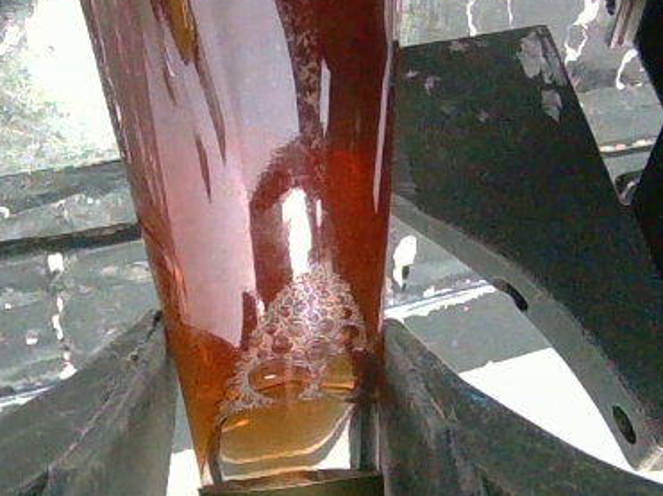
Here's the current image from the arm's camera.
camera-to-spot at <556, 116> distance: 6 in
camera range to the spot at <494, 140>: 6 in
line length the spot at <65, 45> to the spot at <526, 16>: 8 in
